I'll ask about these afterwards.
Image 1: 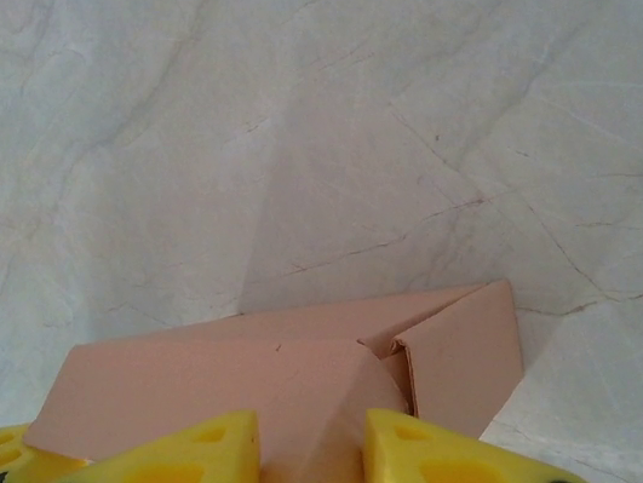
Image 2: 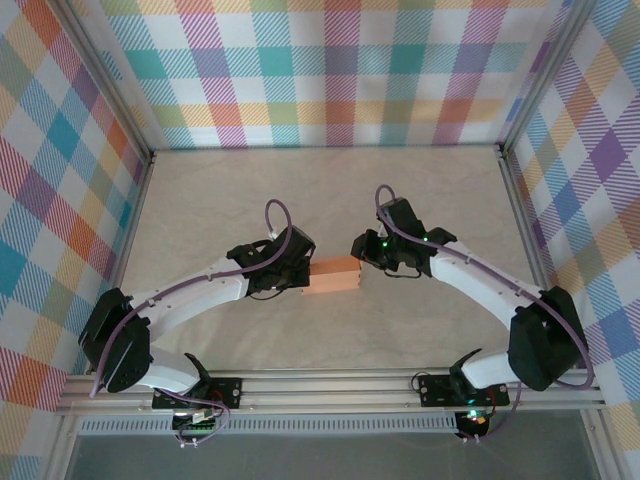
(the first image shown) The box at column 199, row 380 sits 137 millimeters from the camera.
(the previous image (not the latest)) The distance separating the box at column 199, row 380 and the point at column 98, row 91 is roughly 275 millimeters.
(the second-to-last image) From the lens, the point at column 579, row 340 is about 178 millimeters away.
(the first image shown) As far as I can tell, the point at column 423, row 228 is 208 millimeters from the camera.
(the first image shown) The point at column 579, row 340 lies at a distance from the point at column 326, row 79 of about 155 millimeters.
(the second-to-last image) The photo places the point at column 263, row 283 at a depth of 264 millimeters.
